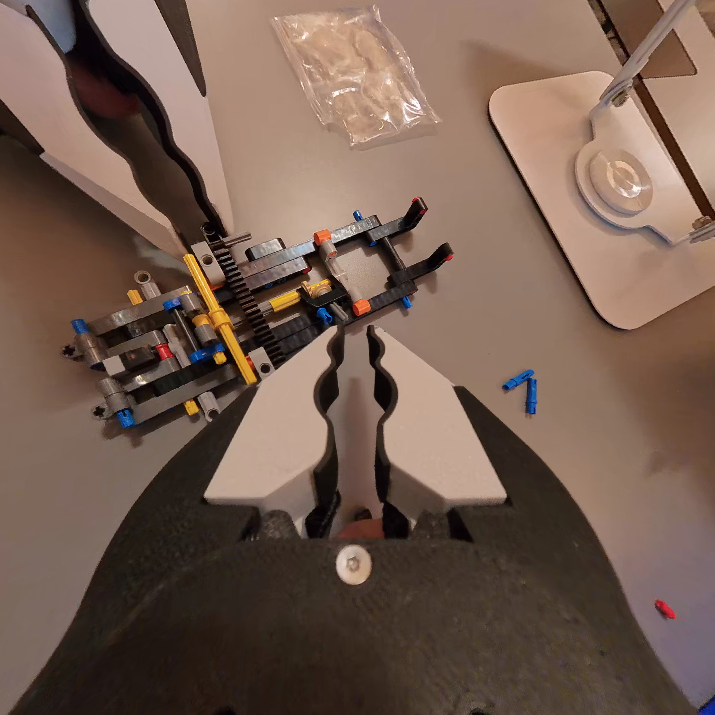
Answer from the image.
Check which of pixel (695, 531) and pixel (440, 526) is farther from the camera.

pixel (695, 531)

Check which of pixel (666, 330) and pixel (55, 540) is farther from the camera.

pixel (666, 330)

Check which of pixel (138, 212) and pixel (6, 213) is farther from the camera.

pixel (6, 213)

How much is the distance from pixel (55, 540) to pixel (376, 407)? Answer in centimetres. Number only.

16.3

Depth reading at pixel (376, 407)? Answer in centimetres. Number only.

18.0

